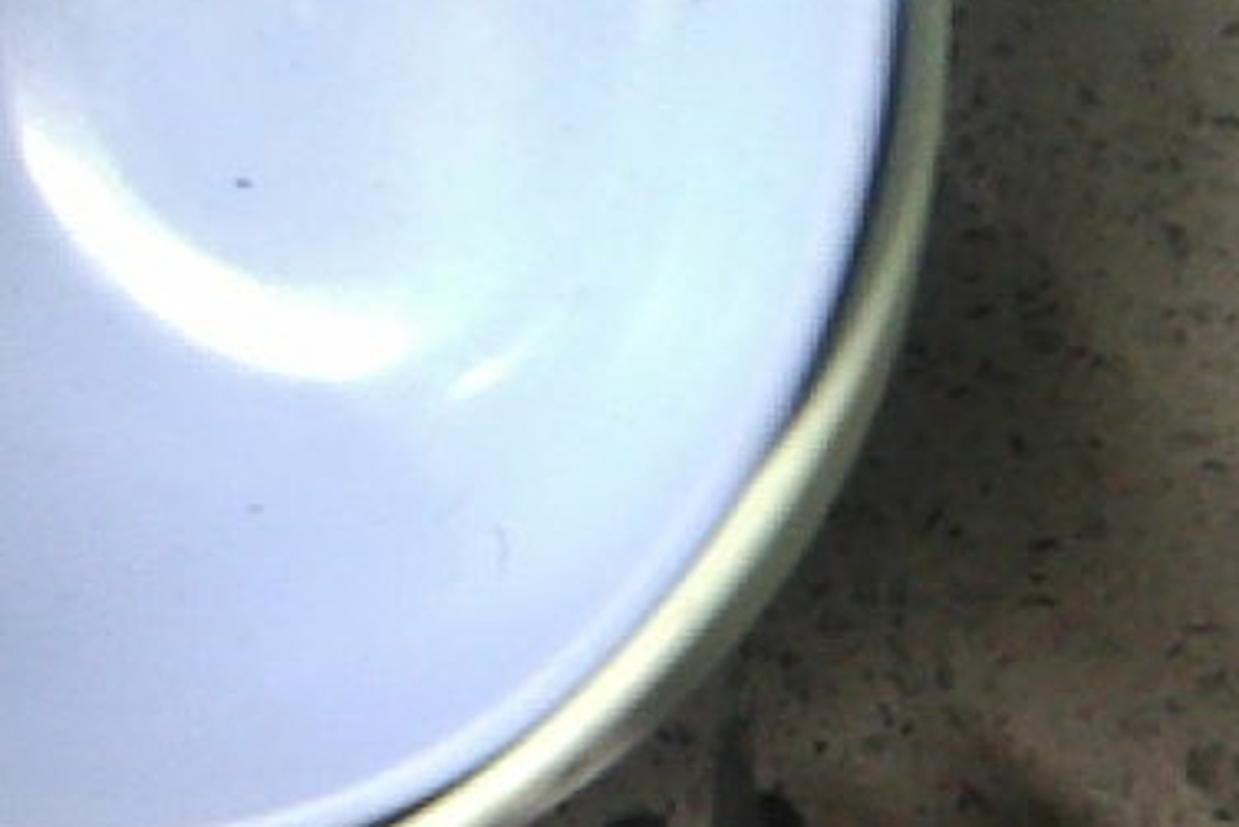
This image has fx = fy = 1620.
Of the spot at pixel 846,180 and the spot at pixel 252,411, the spot at pixel 846,180 is higher.
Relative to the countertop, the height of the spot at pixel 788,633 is 0 millimetres.
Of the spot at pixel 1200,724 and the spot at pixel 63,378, the spot at pixel 63,378 is higher.
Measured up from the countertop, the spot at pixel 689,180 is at 41 millimetres.
